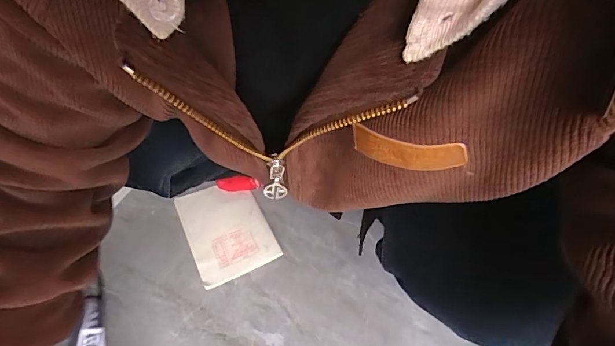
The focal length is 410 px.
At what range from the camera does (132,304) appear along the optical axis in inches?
23.81

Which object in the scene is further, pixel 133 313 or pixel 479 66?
pixel 133 313

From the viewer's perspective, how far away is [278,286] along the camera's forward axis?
0.625 metres

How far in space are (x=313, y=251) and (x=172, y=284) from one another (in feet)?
0.724

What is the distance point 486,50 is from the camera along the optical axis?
143 mm

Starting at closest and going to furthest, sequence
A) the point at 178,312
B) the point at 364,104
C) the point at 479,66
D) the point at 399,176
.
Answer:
1. the point at 479,66
2. the point at 364,104
3. the point at 399,176
4. the point at 178,312

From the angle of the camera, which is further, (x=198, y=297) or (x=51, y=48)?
(x=198, y=297)

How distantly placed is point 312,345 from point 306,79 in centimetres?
45.8

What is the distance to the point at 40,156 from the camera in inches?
10.95

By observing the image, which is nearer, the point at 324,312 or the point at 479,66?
the point at 479,66

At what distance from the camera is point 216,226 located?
2.250 feet

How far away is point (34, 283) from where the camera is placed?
317 millimetres

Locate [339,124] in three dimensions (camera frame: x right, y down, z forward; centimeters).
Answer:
(1.5, -2.2, 19.0)

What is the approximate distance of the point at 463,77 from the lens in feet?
0.498

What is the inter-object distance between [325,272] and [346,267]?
0.114 ft

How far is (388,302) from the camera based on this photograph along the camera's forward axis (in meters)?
0.612

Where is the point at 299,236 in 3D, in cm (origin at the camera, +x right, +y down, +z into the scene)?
(-1.4, 10.6, 67.7)

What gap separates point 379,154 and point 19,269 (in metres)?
0.292

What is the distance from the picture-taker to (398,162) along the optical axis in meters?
0.199

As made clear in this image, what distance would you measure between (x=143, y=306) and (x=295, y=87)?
1.673 feet

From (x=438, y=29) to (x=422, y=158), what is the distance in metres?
0.058

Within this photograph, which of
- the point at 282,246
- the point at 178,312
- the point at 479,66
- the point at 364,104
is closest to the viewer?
the point at 479,66

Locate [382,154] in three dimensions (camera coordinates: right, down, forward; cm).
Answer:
(3.7, -0.9, 20.2)
